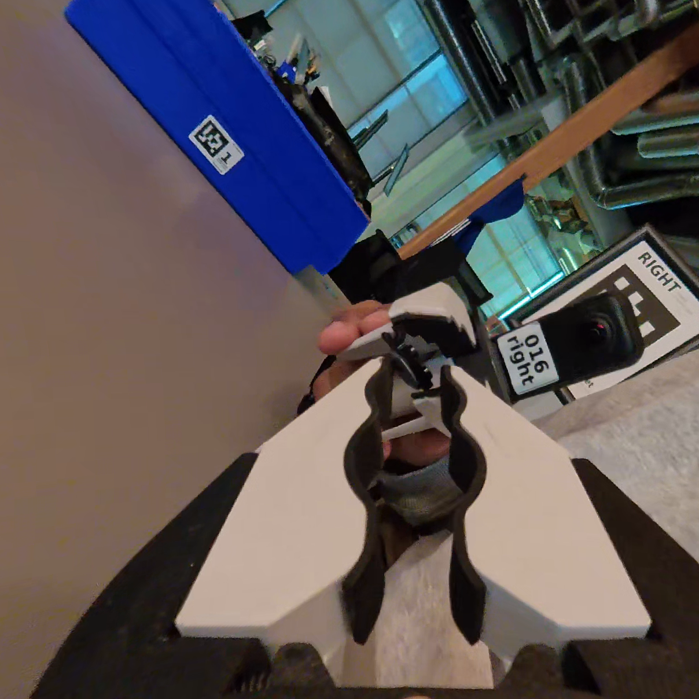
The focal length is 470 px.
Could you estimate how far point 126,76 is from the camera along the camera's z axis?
0.469m

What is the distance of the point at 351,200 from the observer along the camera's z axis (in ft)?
1.649

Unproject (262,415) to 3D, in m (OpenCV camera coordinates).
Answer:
(-0.045, 0.039, 0.266)

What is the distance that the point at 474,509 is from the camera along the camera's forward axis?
77 mm

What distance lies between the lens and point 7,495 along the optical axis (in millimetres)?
128

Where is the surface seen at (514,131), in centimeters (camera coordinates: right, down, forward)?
(167.5, -210.3, 468.2)

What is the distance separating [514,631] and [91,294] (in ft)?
0.690

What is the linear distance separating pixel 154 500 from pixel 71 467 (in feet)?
0.088

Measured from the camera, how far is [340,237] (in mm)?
519

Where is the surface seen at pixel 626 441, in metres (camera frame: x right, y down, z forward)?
(0.181, 0.060, 0.272)

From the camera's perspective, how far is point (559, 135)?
2740 mm

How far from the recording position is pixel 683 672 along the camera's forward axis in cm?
4.8

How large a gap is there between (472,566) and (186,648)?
0.041m

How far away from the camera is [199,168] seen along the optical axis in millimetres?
499

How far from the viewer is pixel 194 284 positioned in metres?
0.311
